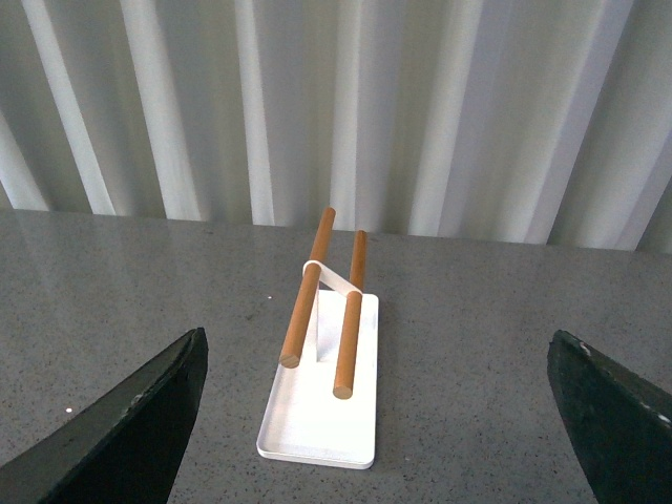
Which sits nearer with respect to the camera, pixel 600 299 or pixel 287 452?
pixel 287 452

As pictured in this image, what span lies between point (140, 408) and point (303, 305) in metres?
0.266

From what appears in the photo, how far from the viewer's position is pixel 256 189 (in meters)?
0.702

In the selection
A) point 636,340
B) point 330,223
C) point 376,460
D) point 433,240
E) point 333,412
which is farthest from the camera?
point 433,240

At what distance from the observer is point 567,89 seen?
581 mm

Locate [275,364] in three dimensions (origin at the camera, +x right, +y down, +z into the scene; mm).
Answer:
(-66, 117, 460)

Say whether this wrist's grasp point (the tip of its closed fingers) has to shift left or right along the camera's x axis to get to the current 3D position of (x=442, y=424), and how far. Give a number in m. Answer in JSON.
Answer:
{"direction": "right", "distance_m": 0.094}

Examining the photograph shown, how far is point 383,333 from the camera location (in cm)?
51.2

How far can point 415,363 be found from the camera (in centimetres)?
46.9

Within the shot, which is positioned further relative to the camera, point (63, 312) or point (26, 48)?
point (26, 48)

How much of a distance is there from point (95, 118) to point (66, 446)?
0.719m

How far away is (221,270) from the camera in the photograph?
2.021ft

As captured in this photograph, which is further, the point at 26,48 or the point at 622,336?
the point at 26,48

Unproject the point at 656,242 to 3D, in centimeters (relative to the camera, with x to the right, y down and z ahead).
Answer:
(56.6, -2.9, 73.2)

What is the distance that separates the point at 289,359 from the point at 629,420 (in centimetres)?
23.3

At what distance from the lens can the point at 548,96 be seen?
1.971ft

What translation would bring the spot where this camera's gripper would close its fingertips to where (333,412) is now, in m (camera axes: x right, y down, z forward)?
(-0.011, 0.128, 0.304)

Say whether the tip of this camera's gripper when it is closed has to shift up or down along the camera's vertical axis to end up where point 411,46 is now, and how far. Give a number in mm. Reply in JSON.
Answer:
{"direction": "up", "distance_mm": 316}

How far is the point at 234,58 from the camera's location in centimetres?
60.7

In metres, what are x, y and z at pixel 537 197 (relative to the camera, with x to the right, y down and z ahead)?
(0.323, -0.097, 0.670)

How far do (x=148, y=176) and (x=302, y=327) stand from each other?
55.4 centimetres

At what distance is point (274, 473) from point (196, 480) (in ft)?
0.211

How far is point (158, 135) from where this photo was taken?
0.656m

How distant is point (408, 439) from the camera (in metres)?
0.386

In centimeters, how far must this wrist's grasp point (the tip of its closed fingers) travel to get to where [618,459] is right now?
5.3

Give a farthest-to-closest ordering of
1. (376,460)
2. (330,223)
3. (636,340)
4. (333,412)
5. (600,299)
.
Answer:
(600,299) > (636,340) > (330,223) > (333,412) > (376,460)

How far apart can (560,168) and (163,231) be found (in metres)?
0.654
